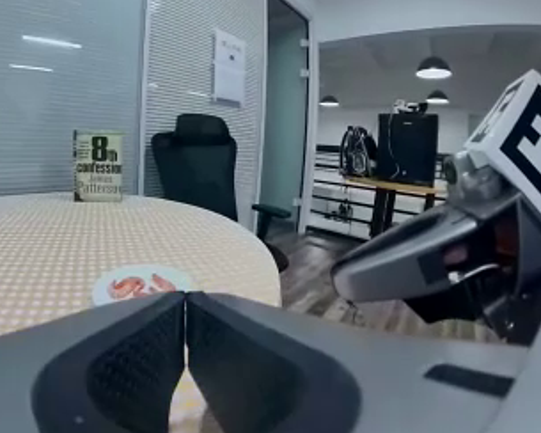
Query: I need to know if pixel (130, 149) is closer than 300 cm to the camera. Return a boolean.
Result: True
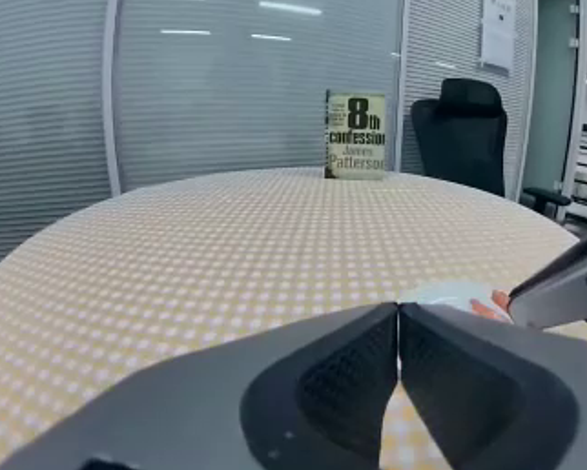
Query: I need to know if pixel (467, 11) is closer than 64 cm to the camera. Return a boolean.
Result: False
